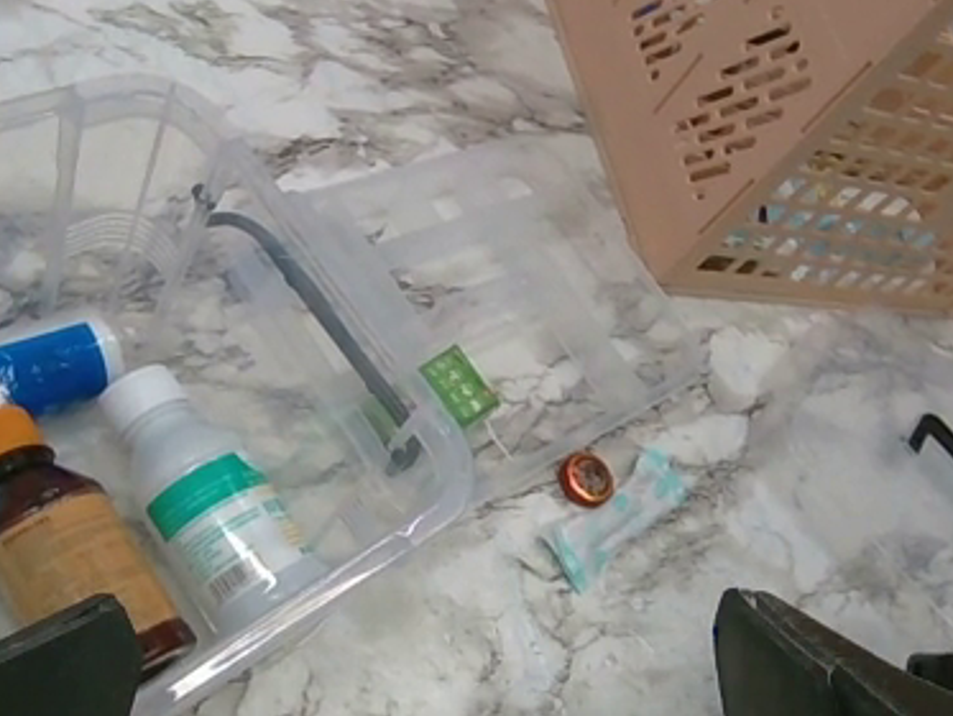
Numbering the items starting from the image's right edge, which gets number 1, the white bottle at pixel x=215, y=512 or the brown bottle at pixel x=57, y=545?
the white bottle
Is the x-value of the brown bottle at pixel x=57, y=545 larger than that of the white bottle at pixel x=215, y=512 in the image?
no
